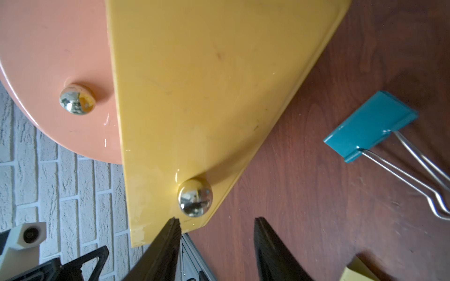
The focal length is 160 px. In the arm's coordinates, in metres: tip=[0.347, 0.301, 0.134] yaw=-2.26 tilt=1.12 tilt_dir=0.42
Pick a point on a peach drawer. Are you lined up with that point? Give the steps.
Peach drawer: pixel (61, 61)
Where the gripper would land, going straight down: (330, 192)
Gap right in the picture ≈ -0.100 m
Gap up in the picture ≈ 0.108 m
Picture right, in the arm's axes = (cos(yaw), sin(yaw)) = (cos(-2.26), sin(-2.26)) = (-0.636, -0.772)
Picture up, in the arm's axes = (-sin(yaw), cos(yaw)) = (0.772, -0.636)
Move = gap right × picture right + gap up × picture up = -0.100 × (-0.636, -0.772) + 0.108 × (0.772, -0.636) = (0.147, 0.009) m
Goal = tip + move = (0.347, 0.301) + (0.147, 0.009) = (0.494, 0.310) m
Length of the move = √(0.147² + 0.009²) = 0.147 m
Lined up (within 0.02 m)? 0.147 ≥ 0.02, so no
